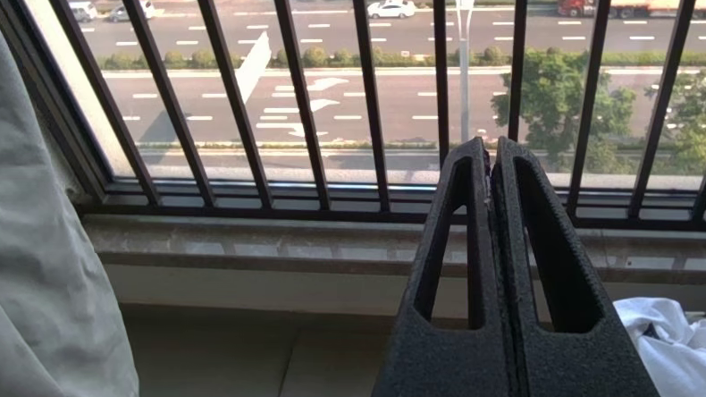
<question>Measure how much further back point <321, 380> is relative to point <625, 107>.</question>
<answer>352 mm.</answer>
